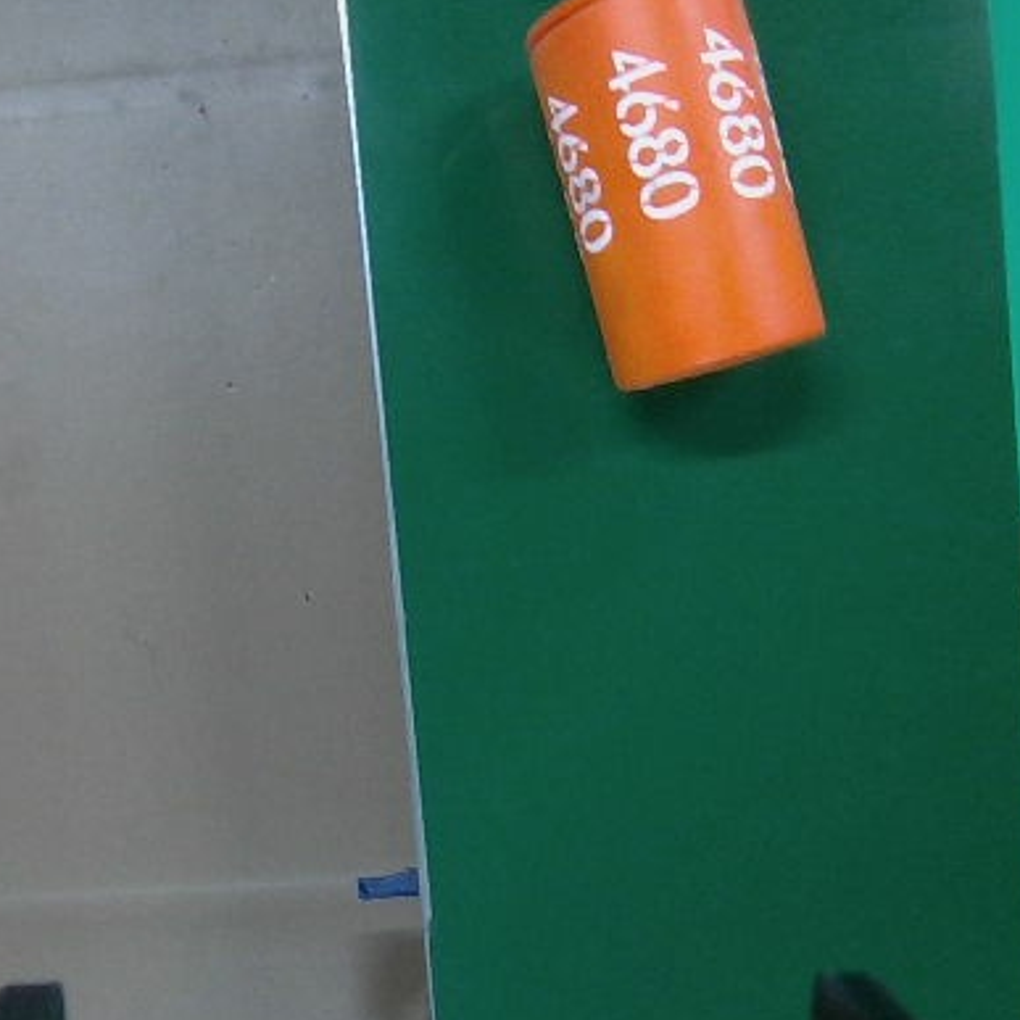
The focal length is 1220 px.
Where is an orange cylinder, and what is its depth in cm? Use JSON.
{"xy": [644, 59], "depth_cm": 25.2}
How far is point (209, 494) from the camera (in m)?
0.368
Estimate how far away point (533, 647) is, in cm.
29.2
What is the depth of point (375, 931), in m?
0.375
